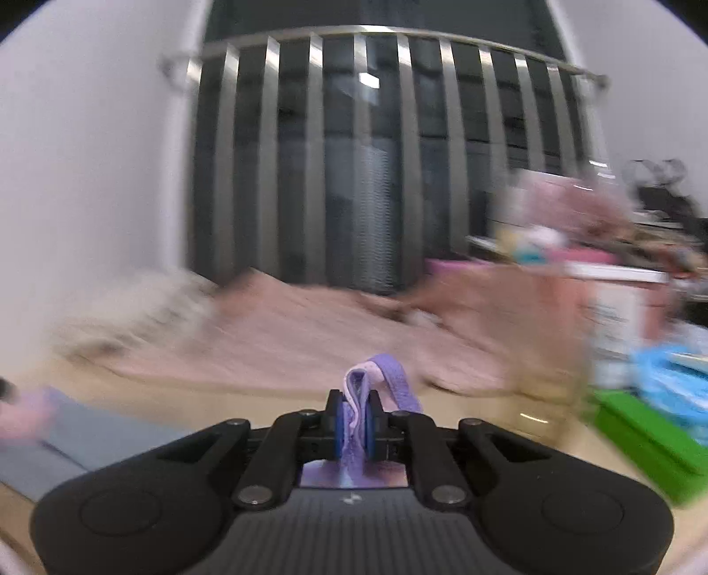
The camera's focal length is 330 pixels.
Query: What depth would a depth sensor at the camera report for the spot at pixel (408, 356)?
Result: 43.0 cm
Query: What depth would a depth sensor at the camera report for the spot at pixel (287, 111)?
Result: 85.2 cm
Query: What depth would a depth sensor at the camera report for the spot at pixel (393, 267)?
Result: 97.1 cm
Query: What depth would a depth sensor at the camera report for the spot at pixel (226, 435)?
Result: 8.1 cm
